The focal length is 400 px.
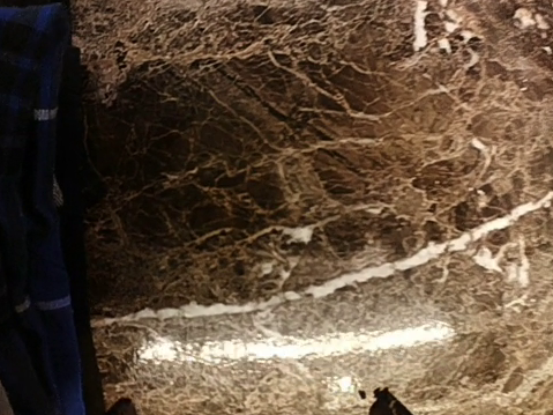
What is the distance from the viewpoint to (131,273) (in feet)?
0.480

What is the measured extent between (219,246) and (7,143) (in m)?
0.089

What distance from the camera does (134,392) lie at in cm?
15.0

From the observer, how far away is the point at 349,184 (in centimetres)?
15.9

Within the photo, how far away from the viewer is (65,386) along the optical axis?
111mm

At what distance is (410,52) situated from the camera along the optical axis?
15.9 centimetres

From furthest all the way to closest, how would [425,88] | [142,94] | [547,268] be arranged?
1. [547,268]
2. [425,88]
3. [142,94]

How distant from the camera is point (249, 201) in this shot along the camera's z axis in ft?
0.500

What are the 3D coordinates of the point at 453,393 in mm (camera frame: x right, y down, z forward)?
(94, 97, 179)

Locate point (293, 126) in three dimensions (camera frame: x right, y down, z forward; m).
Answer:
(0.007, -0.031, 0.153)

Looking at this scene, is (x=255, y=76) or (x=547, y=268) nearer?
(x=255, y=76)

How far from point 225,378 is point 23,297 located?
0.091 m

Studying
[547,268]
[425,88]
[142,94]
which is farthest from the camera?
[547,268]

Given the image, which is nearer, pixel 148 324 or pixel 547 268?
pixel 148 324

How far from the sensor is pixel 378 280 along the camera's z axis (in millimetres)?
165

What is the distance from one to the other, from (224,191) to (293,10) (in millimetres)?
79

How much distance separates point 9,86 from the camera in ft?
0.251

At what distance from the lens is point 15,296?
0.316ft

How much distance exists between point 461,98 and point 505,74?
0.034m

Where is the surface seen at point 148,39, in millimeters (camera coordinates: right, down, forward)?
(-49, -66, 140)

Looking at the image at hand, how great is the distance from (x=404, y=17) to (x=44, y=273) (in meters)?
0.175

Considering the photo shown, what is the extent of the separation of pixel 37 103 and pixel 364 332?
152 mm
